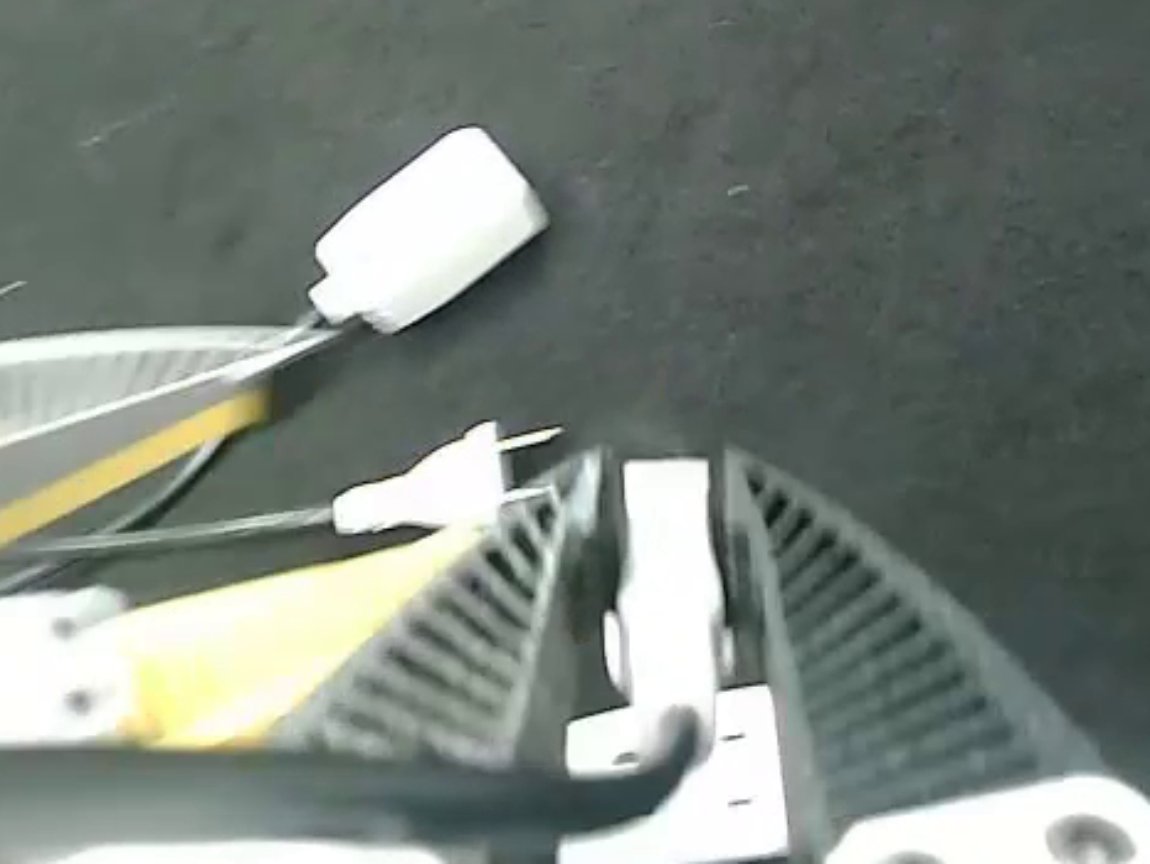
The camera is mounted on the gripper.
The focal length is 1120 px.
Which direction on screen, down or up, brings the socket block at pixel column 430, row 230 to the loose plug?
down

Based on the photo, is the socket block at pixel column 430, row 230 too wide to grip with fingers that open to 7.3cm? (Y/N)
N

